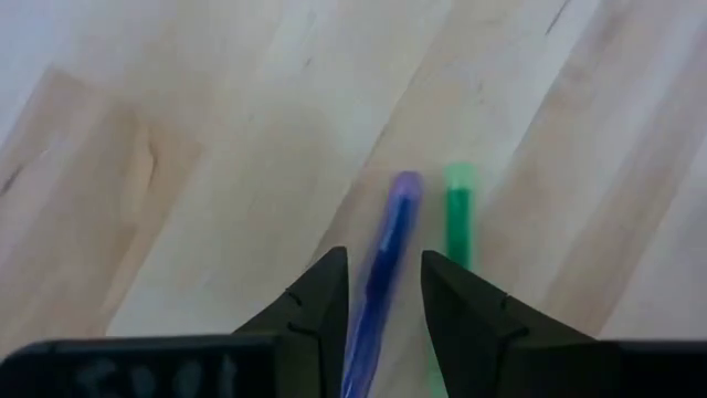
Query: Guess how far the spot at pixel <272, 257> is from the lens. Tell me briefly.
Result: I'd estimate 114 mm.
Query: What distance is the spot at pixel <145, 59> from the camera at? Tell me briefly.
Result: 99 mm, roughly.
Query: Based on this photo, what's the distance between the spot at pixel <272, 257> and the spot at pixel <620, 58>? Tell me briefly.
Result: That's roughly 146 mm.
Query: Verify: the spot at pixel <591, 175> has smaller depth from the camera than the spot at pixel <155, 157>. (Y/N)
Result: N
Query: For this image, is the spot at pixel <620, 58> less than 200 mm away from the camera? (Y/N)
Result: Y
Query: How far off is the spot at pixel <401, 347> from whoever took this picture? Tell me briefly.
Result: Its depth is about 129 mm.
Query: Camera-to-spot at pixel <541, 287> range? Tell me briefly.
Result: Roughly 140 mm from the viewpoint.
